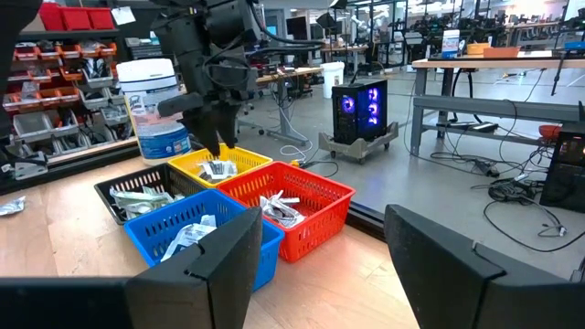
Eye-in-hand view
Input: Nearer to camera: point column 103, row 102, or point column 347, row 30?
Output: point column 103, row 102
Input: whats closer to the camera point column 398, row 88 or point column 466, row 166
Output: point column 466, row 166
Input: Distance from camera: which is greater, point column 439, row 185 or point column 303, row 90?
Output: point column 303, row 90
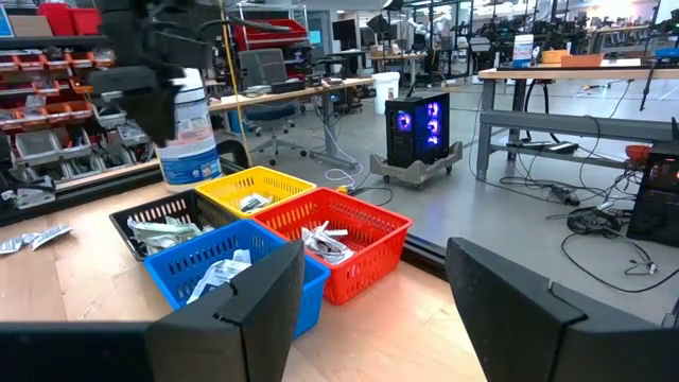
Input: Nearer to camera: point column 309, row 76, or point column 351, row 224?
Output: point column 351, row 224
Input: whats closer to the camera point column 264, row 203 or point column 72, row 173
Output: point column 264, row 203
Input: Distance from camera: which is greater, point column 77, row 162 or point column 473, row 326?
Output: point column 77, row 162
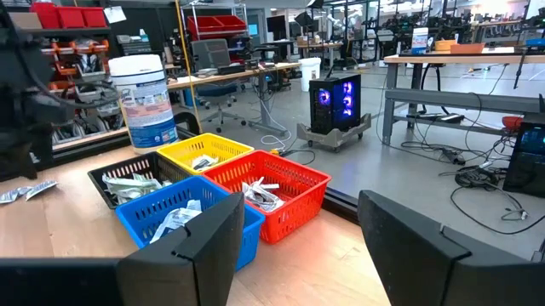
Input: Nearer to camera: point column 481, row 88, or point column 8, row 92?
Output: point column 8, row 92
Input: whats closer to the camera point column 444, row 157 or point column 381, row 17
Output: point column 444, row 157
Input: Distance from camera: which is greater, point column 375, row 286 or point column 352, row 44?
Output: point column 352, row 44
